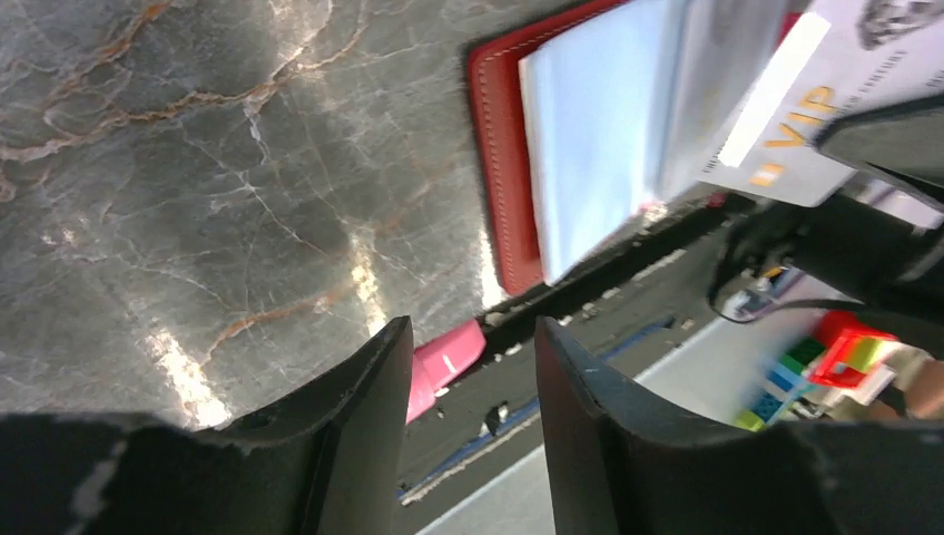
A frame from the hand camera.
The distance separating the red wallet from the fingertips is 8 cm.
From where the picture was taken, the white credit card at 856,61 is about 14 cm away.
Horizontally, the white credit card at 856,61 is offset from the gripper to the right.
